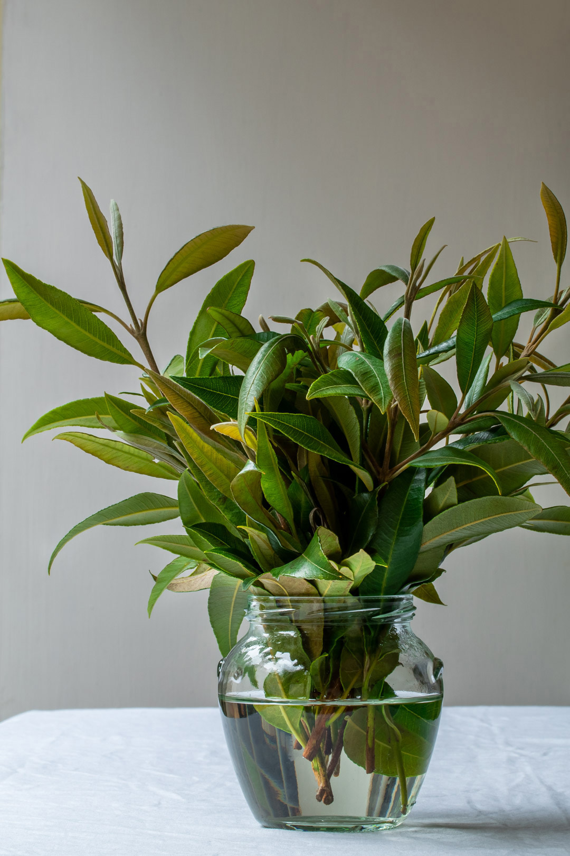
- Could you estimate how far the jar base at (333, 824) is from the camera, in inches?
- Roughly 24.3 in.
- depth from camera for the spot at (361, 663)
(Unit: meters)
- Looks like 0.605 m.
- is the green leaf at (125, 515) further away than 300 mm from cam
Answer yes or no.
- yes
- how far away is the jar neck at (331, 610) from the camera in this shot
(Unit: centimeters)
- Roughly 60.4 cm.
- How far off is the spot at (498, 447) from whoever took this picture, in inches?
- It's about 24.7 in away.
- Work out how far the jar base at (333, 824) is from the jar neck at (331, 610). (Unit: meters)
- I get 0.132 m.
